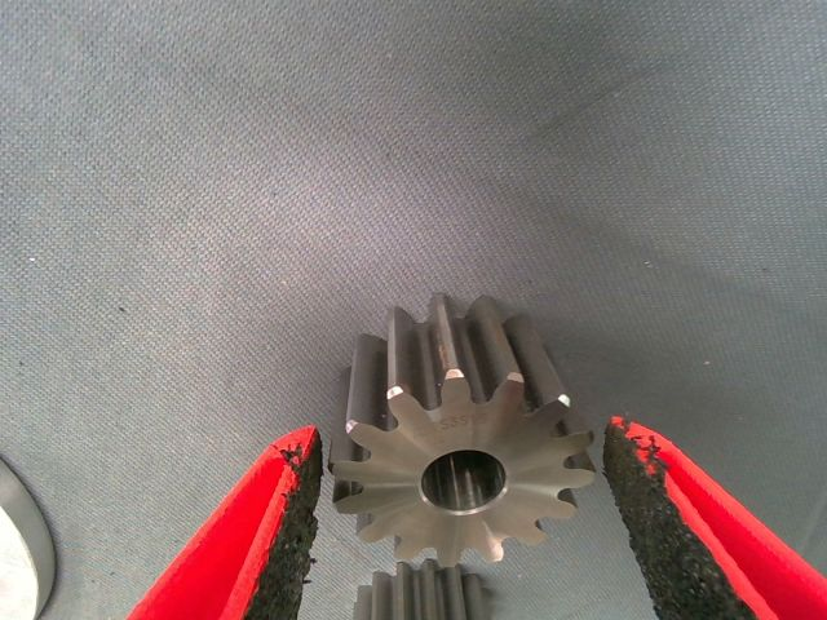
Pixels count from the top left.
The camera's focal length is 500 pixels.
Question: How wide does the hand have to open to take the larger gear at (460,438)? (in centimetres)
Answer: roughly 3.8 centimetres

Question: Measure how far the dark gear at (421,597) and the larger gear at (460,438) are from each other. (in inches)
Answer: That's roughly 3.2 inches.

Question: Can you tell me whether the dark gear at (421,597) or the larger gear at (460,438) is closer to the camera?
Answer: The larger gear is nearer.

